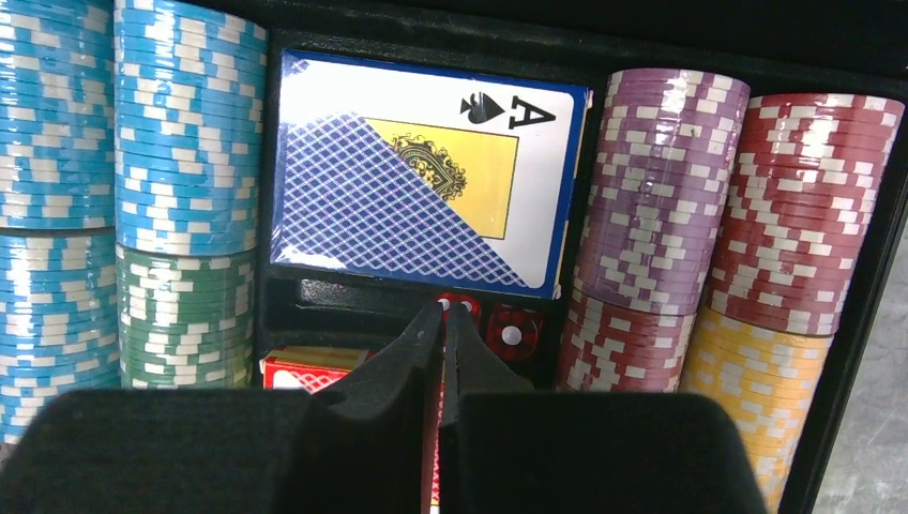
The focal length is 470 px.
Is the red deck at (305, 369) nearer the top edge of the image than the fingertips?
No.

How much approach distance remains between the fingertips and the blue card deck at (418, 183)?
It's 1.0 in.

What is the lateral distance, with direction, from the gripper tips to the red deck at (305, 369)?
Best guess: 1.8 in left.

